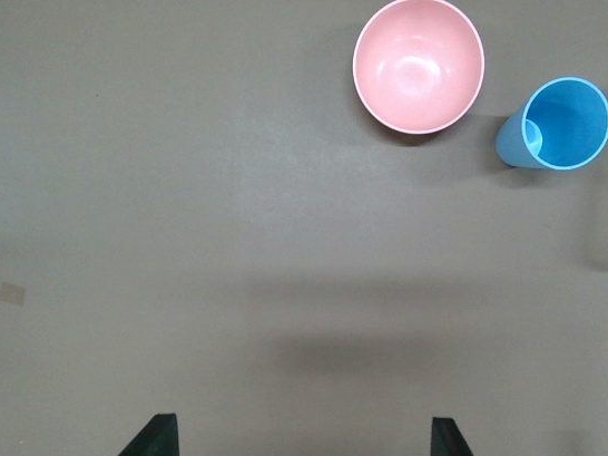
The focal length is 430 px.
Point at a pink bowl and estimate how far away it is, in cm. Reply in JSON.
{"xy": [419, 58], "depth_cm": 46.9}
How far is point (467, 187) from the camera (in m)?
0.502
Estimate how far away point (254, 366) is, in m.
0.533
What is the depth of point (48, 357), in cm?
53.4
